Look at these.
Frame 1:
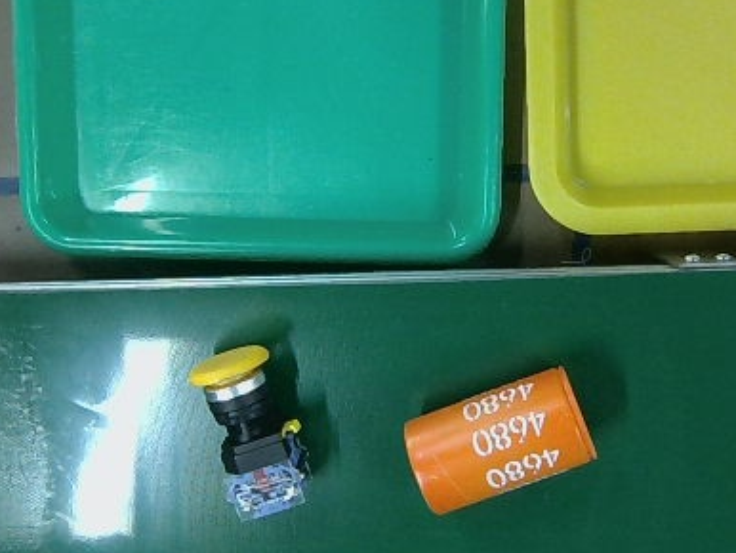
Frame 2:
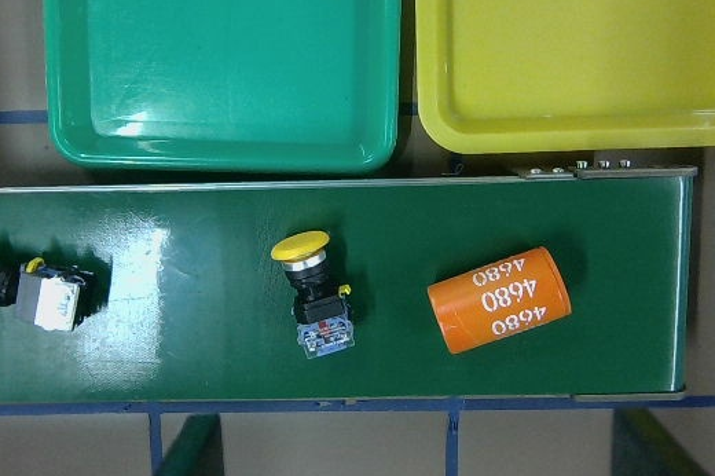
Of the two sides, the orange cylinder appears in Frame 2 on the right.
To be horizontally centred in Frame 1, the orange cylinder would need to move left.
